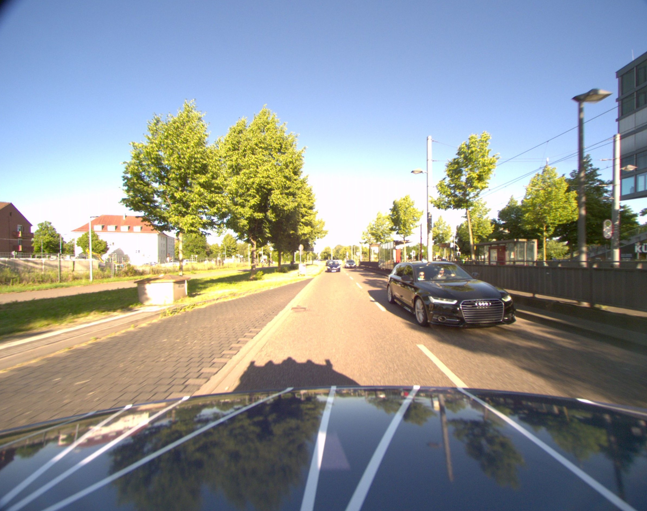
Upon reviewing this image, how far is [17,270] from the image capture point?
15768 mm

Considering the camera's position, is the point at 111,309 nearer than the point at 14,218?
Yes

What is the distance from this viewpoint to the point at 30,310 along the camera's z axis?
8321mm

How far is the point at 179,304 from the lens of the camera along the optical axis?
816 centimetres

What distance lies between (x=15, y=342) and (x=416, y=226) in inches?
807

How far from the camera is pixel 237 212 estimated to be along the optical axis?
55.4ft

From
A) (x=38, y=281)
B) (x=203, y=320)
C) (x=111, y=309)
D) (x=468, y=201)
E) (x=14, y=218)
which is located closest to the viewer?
(x=203, y=320)

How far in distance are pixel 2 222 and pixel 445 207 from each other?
75822 mm

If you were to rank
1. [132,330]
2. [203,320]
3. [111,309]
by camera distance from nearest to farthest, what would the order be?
[132,330], [203,320], [111,309]

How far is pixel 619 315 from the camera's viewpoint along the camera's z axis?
4.19 meters

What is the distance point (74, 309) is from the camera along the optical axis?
8.06 meters

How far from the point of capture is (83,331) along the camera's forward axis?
5.57 meters

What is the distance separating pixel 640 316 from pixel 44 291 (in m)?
22.3

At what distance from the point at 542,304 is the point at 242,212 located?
1602 cm

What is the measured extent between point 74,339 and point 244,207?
13532 mm

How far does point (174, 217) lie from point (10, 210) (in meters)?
68.0

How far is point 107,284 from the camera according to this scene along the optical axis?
1722 centimetres

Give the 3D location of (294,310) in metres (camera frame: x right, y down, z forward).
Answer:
(-1.00, 1.94, 8.59)

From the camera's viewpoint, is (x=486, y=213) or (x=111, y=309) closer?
(x=111, y=309)

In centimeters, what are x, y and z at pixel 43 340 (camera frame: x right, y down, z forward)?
(-537, 165, 492)

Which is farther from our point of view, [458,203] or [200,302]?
[458,203]

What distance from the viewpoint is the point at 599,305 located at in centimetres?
455

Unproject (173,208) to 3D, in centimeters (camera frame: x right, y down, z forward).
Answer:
(-558, -176, 953)
